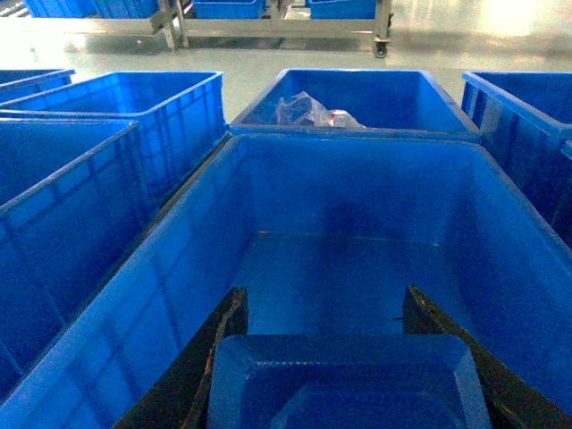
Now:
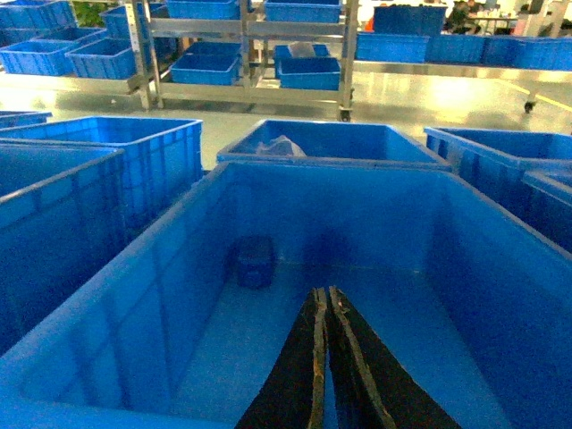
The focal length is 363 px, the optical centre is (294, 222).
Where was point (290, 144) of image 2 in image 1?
[311, 101]
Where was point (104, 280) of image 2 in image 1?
[104, 303]
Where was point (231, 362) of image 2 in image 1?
hidden
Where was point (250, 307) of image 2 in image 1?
[265, 283]
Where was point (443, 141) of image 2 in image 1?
[482, 92]
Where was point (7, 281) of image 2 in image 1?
[37, 270]
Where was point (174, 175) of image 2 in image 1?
[195, 136]
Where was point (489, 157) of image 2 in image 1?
[528, 120]
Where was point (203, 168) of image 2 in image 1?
[226, 122]
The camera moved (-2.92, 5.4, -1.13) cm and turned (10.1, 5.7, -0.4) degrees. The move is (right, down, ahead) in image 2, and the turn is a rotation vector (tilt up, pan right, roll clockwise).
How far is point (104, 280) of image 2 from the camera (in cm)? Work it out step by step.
Match in image 1: (104, 303)
Lens distortion: small
Corrected for the turn = (104, 303) rotated by (-10.1, -5.7, 0.4) degrees = (41, 380)
Disparity in y = 380 - 280 = 100 px
Pixels from centre = 380 - 222 = 158 px
Depth = (focal length × move down - pixels from centre × move ahead) / disparity = (363 × 5.4 - 158 × (-1.13)) / 100 = (1960.2 - (-178.54)) / 100 = 2138.74 / 100 = 21.4 cm
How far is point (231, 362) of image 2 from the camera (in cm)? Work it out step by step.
Match in image 1: hidden, so can't triangulate
Estimated depth ≈ 37.1 cm
